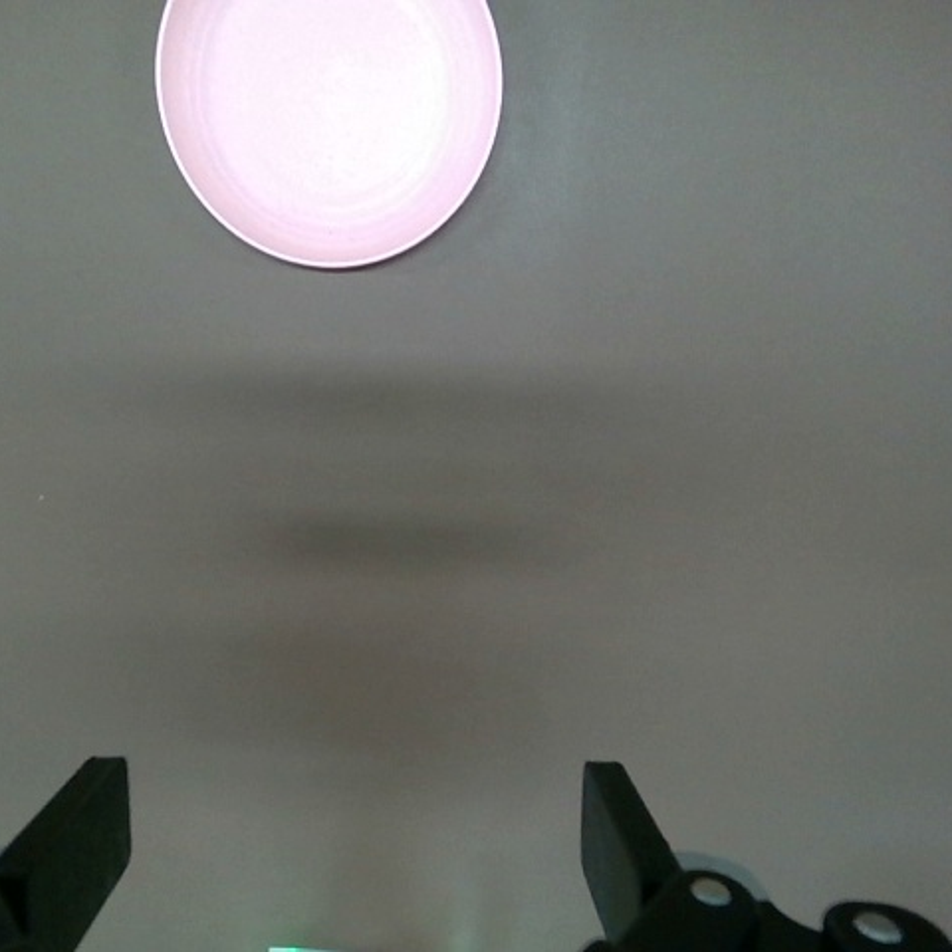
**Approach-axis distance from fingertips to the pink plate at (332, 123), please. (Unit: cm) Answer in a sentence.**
The remaining forward travel before the fingers are even with the pink plate at (332, 123) is 31.8 cm.

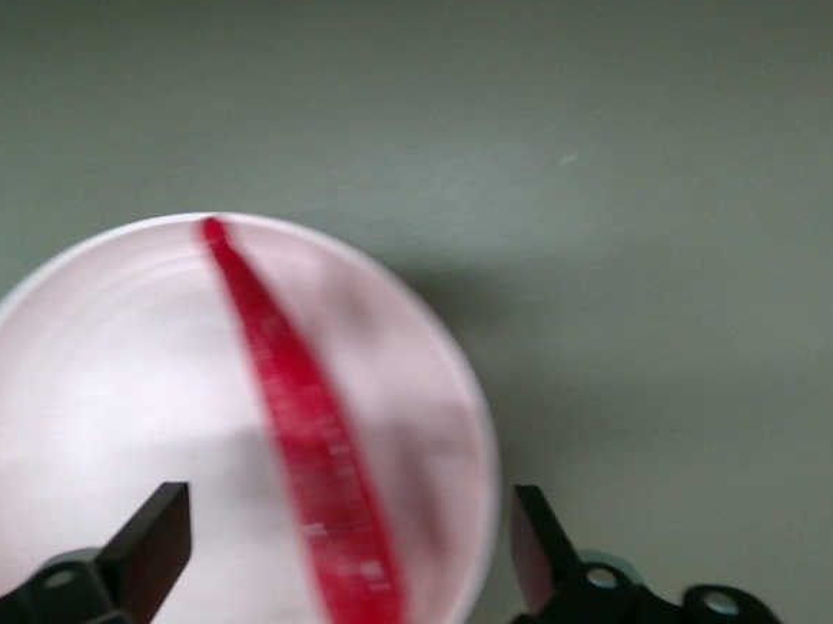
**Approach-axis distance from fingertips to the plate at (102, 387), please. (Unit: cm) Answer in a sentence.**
The remaining forward travel before the fingers are even with the plate at (102, 387) is 5.0 cm.

